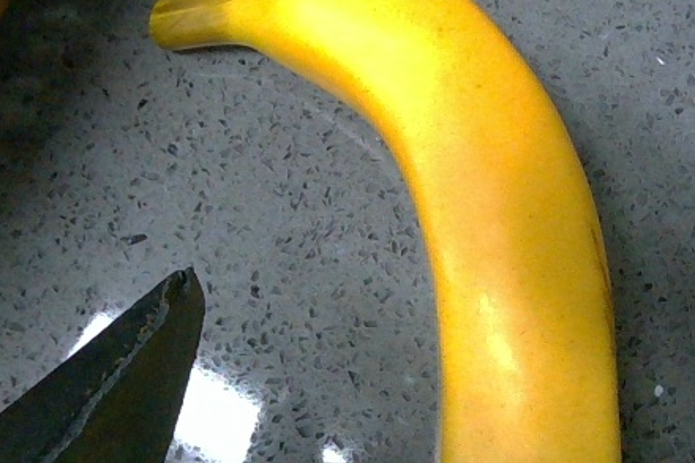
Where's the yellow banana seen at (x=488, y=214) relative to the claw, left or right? right
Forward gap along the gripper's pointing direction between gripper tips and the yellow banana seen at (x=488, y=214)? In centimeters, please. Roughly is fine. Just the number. 2
